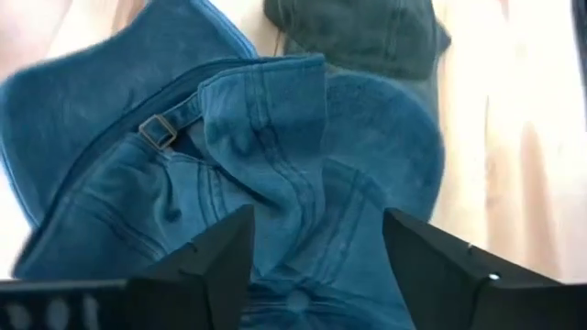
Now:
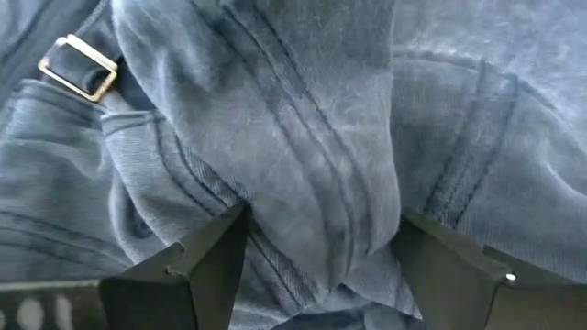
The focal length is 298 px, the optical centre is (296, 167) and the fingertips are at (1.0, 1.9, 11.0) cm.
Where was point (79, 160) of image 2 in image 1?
[143, 180]
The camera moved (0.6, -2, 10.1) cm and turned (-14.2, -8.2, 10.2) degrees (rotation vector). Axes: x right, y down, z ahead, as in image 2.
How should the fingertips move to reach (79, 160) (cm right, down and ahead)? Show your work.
In image 1: (143, 180)
Lens distortion: small
With the camera's turn undone = (143, 180) rotated by (14.2, 8.2, -10.2) degrees = (190, 129)
Parallax in x = 190 - 79 = 111 px
Pixels from centre = 190 - 296 = -106 px
Depth = (focal length · move right - pixels from centre · move ahead) / parallax = (298 · 0.6 - (-106) · 10.1) / 111 = (178.8 - (-1070.6)) / 111 = 1249.4 / 111 = 11.3 cm
Right of the camera = (x - centre x) · depth / focal length = (79 - 296) · 11.3 / 298 = -8.2 cm
Down from the camera = (y - centre y) · depth / focal length = (160 - 167) · 11.3 / 298 = -0.3 cm
Offset = (right, down, depth) - fingertips = (-8.2, -0.3, 11.3) - (1.0, 1.9, 11.0) = (-9.2, -2.2, 0.3) cm
Would the fingertips close on that exact spot? no
